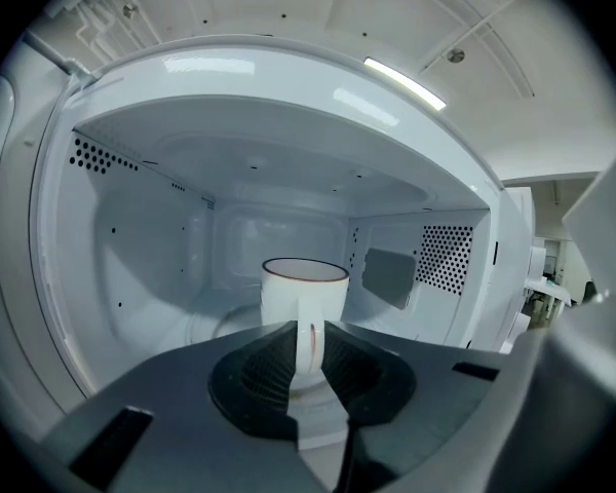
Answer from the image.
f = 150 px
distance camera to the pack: Pack not visible
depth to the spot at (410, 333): 15.7 centimetres
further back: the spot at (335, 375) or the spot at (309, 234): The spot at (309, 234)
